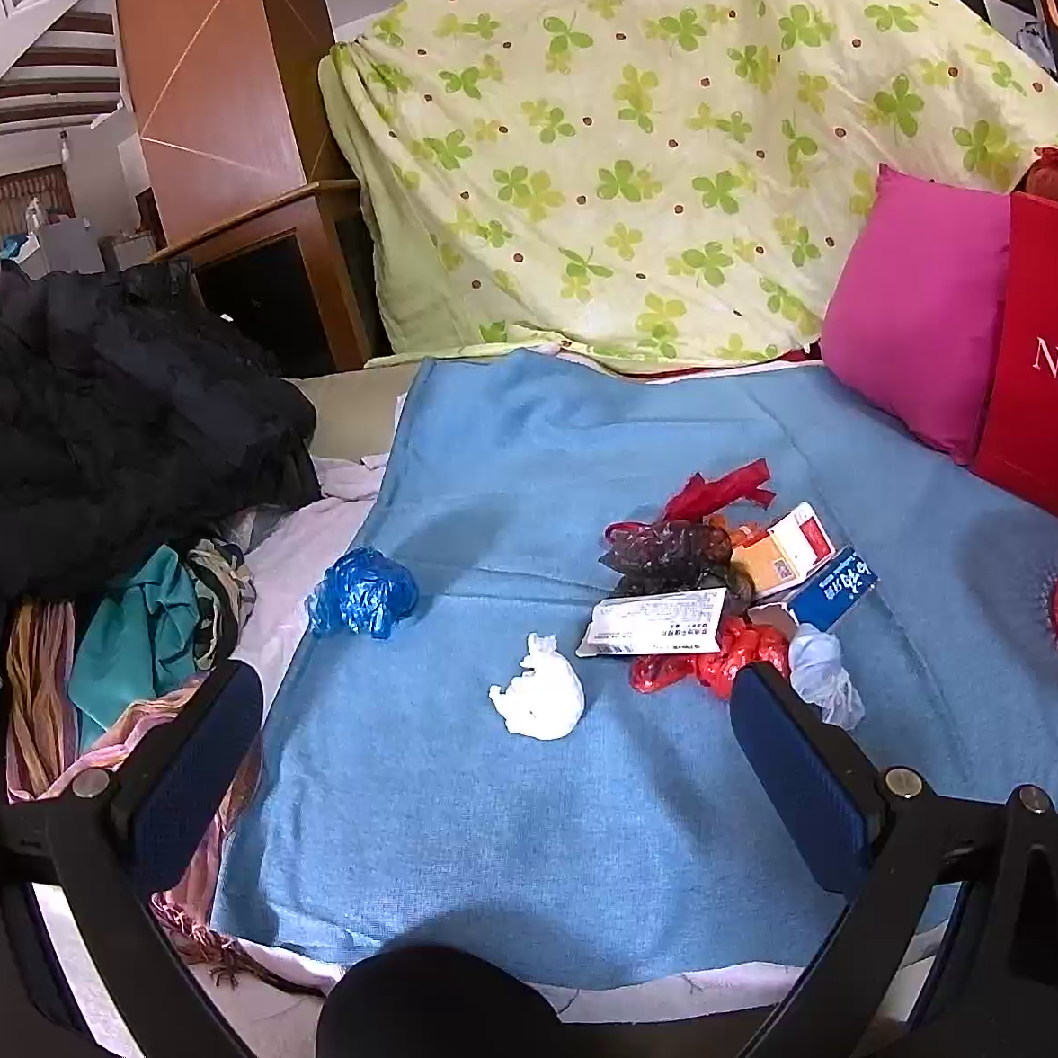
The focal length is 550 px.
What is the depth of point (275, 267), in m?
0.95
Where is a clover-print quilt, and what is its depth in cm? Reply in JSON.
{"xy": [655, 123], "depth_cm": 85.6}
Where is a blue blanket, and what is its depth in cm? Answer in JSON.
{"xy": [493, 786], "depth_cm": 32.4}
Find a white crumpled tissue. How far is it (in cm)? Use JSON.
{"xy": [537, 692], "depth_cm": 34.3}
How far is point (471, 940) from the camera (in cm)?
23.6
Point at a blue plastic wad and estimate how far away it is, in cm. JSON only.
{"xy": [362, 593], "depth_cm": 44.1}
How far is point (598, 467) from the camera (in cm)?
63.6
